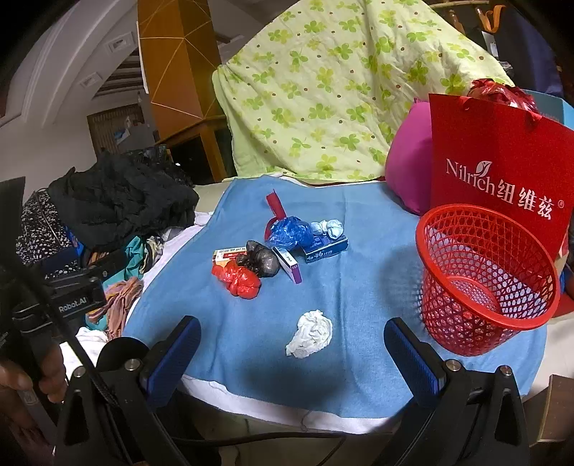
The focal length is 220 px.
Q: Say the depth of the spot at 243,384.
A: Roughly 277 mm
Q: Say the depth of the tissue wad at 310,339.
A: Roughly 287 mm
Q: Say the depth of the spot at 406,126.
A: Roughly 567 mm
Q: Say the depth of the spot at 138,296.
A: Roughly 502 mm
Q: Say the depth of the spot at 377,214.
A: Roughly 580 mm
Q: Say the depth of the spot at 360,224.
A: Roughly 553 mm
